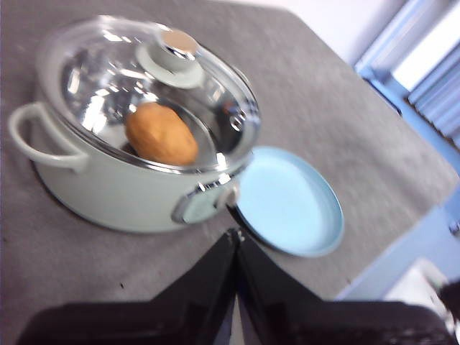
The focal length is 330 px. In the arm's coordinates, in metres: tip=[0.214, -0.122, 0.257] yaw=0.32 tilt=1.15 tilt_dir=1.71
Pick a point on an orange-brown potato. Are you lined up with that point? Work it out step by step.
Orange-brown potato: at (160, 134)
Spot straight below the gripper: below the picture
Gap right in the picture: about -0.032 m
Gap up in the picture: about 0.209 m
Picture right, in the arm's axes = (cos(yaw), sin(yaw)) = (cos(0.32), sin(0.32)) = (0.949, 0.315)
Picture up, in the arm's axes = (-sin(yaw), cos(yaw)) = (-0.315, 0.949)
Move = gap right * picture right + gap up * picture up = -0.032 * (0.949, 0.315) + 0.209 * (-0.315, 0.949) = (-0.096, 0.188) m
Goal = tip + move = (0.214, -0.122) + (-0.096, 0.188) = (0.118, 0.066) m
Distance to move = sqrt((-0.096)^2 + 0.188^2) = 0.211 m
Lined up (within 0.02 m)? 0.211 >= 0.02, so no
